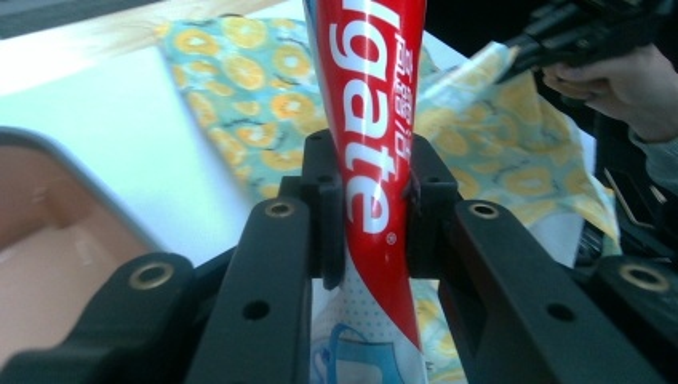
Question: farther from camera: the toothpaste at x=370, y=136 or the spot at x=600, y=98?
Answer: The spot at x=600, y=98

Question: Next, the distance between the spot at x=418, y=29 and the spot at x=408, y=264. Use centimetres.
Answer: 6.2 cm

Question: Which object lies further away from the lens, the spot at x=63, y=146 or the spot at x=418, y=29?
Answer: The spot at x=63, y=146

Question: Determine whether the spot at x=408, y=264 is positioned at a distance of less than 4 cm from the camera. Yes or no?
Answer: No

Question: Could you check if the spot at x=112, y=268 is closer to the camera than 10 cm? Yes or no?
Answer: No

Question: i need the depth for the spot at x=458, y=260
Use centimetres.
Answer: 8.0 cm

